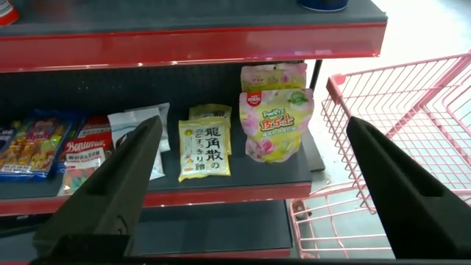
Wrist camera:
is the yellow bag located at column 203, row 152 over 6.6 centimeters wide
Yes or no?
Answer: Yes.
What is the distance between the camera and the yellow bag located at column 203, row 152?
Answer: 642 millimeters from the camera.
